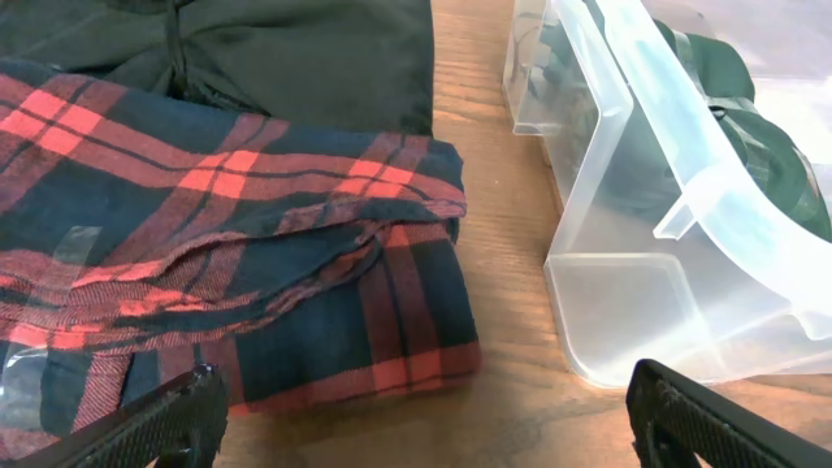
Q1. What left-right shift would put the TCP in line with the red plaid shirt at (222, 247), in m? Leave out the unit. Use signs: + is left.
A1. 0.083

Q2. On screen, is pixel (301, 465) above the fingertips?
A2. no

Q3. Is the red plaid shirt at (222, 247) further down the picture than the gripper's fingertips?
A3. no

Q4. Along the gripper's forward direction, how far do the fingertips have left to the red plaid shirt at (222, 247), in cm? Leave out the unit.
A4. 8.8

